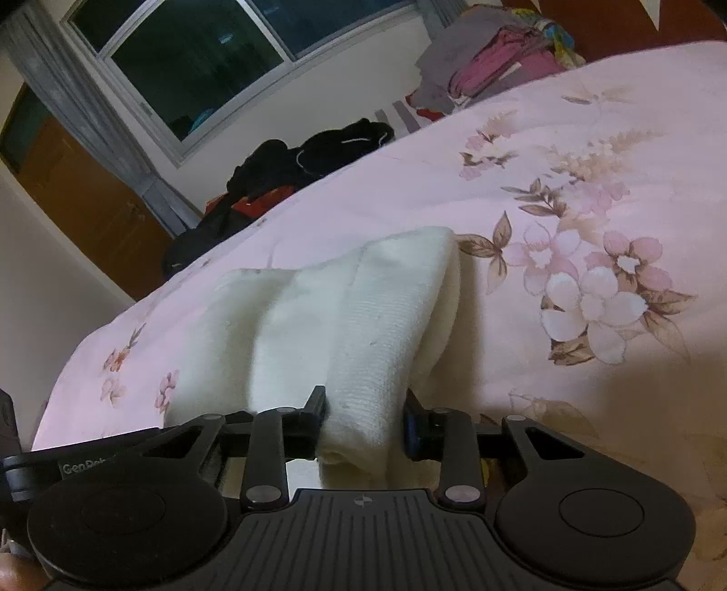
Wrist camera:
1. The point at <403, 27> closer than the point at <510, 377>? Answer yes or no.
No.
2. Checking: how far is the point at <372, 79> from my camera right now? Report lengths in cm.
144.3
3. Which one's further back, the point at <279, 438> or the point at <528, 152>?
point at <528, 152>
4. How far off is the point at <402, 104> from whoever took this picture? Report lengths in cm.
140.6
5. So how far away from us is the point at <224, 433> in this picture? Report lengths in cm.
8.2
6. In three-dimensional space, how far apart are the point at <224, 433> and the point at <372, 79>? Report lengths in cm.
184.6
